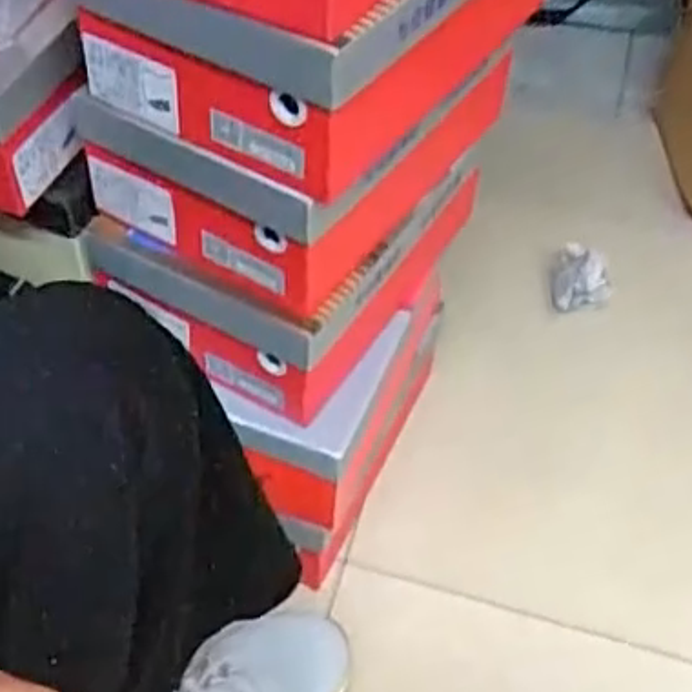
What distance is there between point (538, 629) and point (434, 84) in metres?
0.516

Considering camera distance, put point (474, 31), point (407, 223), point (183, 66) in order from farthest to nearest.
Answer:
point (407, 223) → point (474, 31) → point (183, 66)

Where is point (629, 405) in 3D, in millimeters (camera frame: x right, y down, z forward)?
(324, 67, 1211)

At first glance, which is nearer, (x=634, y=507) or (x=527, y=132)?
(x=634, y=507)

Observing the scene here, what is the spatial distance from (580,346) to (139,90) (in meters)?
0.709

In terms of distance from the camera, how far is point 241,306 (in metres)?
0.746

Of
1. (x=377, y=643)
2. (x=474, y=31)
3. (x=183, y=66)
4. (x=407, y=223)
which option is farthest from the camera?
(x=377, y=643)

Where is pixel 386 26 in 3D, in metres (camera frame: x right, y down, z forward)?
(0.023, -0.182, 0.573)

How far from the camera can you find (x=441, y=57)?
0.662m

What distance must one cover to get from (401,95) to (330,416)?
0.268 metres

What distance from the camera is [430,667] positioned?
92.9 cm

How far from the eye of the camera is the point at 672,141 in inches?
53.87

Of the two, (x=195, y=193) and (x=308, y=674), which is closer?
(x=195, y=193)

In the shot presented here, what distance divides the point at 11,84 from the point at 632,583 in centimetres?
81.1

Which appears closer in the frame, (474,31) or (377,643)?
(474,31)

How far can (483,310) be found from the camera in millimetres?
1214

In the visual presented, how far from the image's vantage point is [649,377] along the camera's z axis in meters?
1.224

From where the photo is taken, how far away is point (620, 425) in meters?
1.199

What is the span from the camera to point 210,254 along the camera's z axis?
733 mm

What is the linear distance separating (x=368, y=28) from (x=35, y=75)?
270 millimetres

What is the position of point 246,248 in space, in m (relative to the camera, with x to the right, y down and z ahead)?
(-0.070, -0.069, 0.704)

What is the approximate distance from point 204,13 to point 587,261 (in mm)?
696

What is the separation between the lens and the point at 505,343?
1.208m
